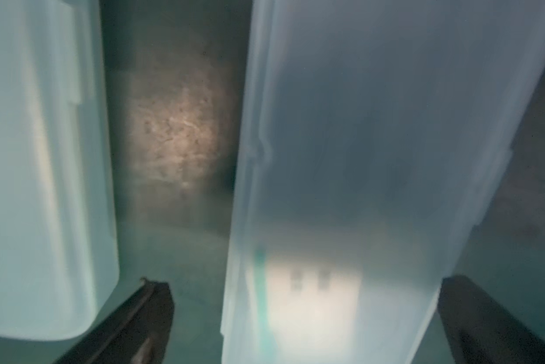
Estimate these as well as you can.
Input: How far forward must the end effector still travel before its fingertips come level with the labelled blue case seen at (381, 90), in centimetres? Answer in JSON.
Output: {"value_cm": 2.7}
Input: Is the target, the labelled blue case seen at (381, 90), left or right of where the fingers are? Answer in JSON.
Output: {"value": "right"}
